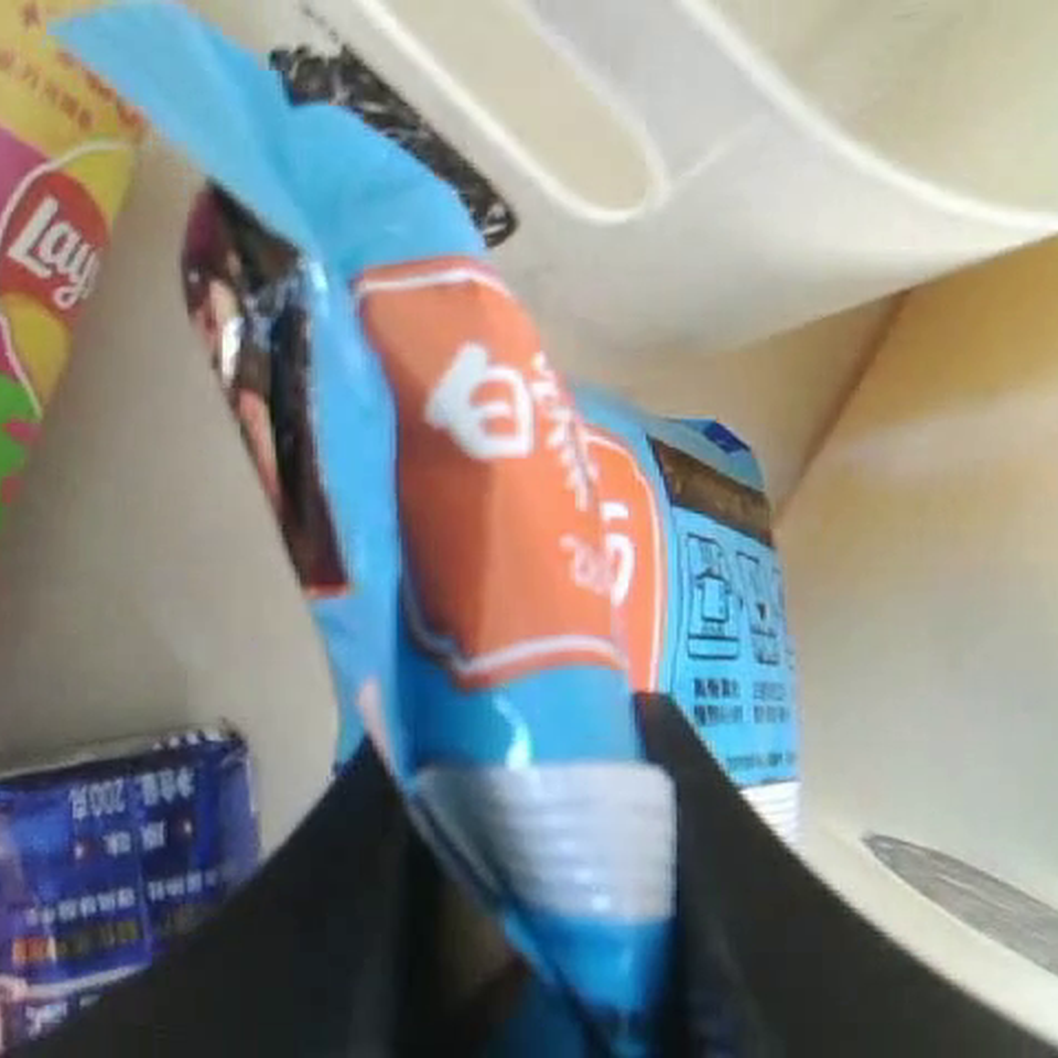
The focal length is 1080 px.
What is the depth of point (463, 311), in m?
0.08
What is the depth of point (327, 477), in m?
0.08
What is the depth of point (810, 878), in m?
0.08
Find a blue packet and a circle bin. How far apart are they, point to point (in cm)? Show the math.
Blue packet: at (479, 662), depth ≈ 7.6 cm
Circle bin: at (1012, 523), depth ≈ 18.6 cm
Offset in the image plane ≈ 8.5 cm
Depth offset = 18.6 − 7.6 = 11.0 cm
Straight-line distance = √(offset in the image plane² + depth offset²) = √(8.5² + 11.0²) = 13.9 cm
